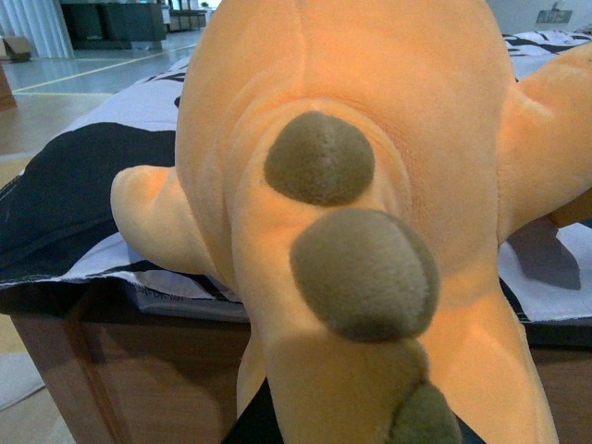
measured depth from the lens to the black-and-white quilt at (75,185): 7.5 inches
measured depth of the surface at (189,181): 4.4 inches
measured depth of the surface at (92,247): 7.0 inches
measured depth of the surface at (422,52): 3.5 inches
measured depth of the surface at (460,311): 4.1 inches
